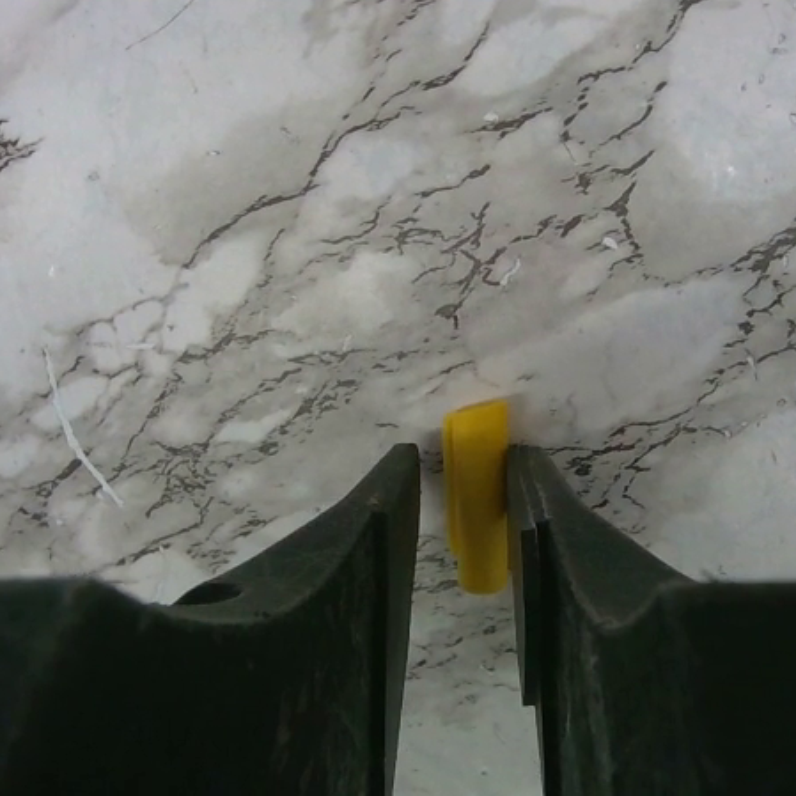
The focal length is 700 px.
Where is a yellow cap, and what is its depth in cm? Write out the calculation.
Pixel: (476, 431)
Opposite edges: (476, 405), (476, 593)
Apparent size = 593 − 405 = 188 px
Physical size ≈ 4.3 cm
Distance = focal length × physical size ÷ apparent size = 700 × 4.3 ÷ 188 = 16.0 cm
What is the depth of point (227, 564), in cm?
17.0
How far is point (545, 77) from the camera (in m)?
0.138
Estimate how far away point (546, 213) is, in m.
0.143
